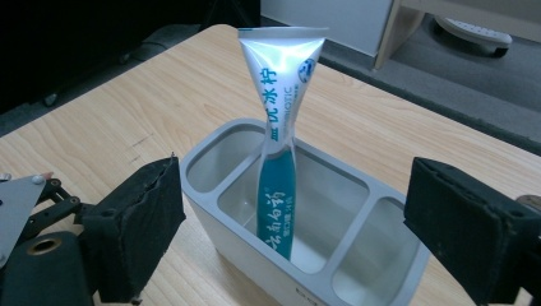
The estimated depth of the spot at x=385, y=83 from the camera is 1.38 metres.
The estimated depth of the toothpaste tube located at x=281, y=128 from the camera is 0.15 metres.
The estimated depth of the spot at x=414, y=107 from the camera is 0.38 metres.
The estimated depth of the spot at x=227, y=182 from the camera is 0.17 metres.
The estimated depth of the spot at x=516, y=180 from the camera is 0.30 metres.
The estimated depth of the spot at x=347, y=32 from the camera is 1.38 metres.
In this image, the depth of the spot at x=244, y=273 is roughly 0.24 metres.
